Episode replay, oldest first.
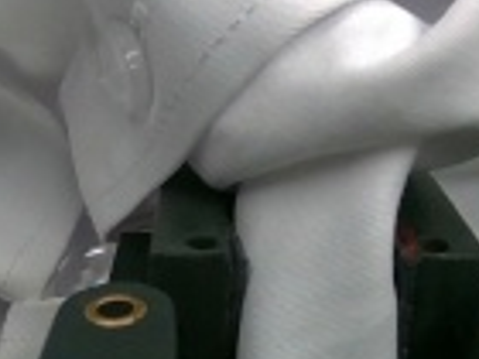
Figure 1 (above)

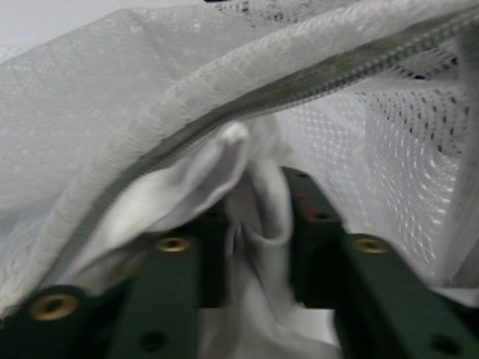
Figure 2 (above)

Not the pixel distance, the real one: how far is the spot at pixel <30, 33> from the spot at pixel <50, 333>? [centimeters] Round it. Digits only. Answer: 29
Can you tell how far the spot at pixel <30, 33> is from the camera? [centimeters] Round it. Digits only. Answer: 25
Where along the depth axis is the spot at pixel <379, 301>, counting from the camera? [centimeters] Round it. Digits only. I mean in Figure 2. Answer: 5
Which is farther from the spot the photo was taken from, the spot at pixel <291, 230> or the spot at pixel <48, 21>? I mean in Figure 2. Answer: spot at pixel <48, 21>
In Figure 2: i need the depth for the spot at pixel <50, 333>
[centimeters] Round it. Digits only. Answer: 5
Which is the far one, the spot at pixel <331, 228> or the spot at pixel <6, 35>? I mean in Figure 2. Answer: spot at pixel <6, 35>
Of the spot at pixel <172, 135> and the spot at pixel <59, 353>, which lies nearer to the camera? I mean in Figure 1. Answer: spot at pixel <59, 353>
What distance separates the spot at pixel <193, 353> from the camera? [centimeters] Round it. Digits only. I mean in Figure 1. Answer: 8
